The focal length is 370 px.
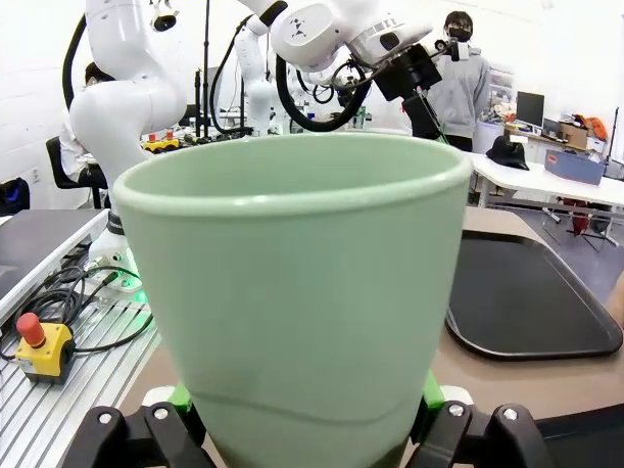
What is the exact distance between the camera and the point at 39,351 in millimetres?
409

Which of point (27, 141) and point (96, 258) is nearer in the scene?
point (96, 258)

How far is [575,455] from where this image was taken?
216mm

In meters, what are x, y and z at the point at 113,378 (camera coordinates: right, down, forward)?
(-0.293, 0.211, 0.461)

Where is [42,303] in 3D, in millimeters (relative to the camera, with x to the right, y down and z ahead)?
(-524, 131, 573)

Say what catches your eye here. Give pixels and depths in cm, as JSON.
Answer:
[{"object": "tumbler", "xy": [295, 299], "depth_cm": 6.0}]

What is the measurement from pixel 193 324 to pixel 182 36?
4525 mm

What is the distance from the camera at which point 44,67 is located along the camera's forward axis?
2.244 meters

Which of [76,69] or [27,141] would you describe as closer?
[27,141]

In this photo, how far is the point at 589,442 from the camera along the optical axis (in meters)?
0.224

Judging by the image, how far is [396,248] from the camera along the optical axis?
6.0 centimetres

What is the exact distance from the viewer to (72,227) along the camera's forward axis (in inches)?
31.21

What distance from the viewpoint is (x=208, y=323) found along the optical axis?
0.065 metres

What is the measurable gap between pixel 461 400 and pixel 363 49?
48.8 cm

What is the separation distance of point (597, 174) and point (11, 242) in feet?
7.023

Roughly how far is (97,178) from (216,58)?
91.69 inches

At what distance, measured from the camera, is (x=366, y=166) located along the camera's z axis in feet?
0.391

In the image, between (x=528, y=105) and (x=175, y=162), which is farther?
(x=528, y=105)
